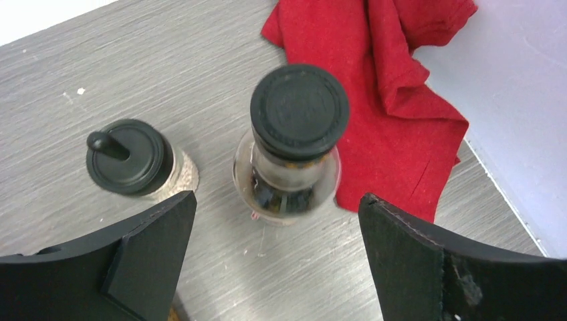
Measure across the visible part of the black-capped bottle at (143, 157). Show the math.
Physical span ≈ 5.8 cm
Opposite edges: (136, 196), (149, 125)
Span in pixels = √((149 - 136)² + (196 - 125)²) = 72 px
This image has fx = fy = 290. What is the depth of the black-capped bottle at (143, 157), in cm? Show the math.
Distance = focal length × physical span / span in pixels = 290 × 5.8 / 72 = 23.4 cm
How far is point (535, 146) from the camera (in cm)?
31.4
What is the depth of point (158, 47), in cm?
37.0
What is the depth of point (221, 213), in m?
0.326
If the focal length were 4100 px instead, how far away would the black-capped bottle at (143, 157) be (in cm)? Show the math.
Distance = focal length × physical span / span in pixels = 4100 × 5.8 / 72 = 330.3 cm
